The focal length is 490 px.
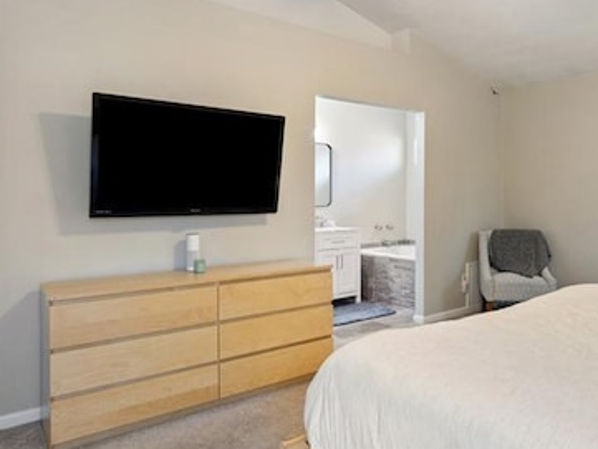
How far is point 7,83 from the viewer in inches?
114

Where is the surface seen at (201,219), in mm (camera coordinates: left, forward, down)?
(626, 3482, -39)

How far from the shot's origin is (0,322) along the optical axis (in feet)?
9.65

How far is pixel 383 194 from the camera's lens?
21.0 feet

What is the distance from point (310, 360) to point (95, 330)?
1333mm

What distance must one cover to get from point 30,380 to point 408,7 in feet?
11.9

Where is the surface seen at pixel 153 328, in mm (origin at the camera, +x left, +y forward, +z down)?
(745, 2816, 551)

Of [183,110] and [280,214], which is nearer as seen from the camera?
[183,110]

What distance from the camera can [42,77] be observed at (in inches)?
117

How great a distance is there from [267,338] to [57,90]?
1873mm

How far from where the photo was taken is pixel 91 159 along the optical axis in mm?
2951

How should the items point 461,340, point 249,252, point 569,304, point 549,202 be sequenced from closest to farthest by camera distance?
point 461,340, point 569,304, point 249,252, point 549,202

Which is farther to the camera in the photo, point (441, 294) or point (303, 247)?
point (441, 294)

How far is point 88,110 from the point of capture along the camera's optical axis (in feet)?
10.1

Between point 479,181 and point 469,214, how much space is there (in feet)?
1.26

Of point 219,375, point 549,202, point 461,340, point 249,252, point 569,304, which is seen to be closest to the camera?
point 461,340

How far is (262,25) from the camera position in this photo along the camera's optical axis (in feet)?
11.9

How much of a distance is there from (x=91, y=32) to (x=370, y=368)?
2603 mm

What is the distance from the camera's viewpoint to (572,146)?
4.35 meters

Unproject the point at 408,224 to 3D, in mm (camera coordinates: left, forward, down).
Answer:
(-1537, 6625, -3)

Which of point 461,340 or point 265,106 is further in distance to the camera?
point 265,106

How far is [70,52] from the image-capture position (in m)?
3.03

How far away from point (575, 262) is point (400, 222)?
2548mm
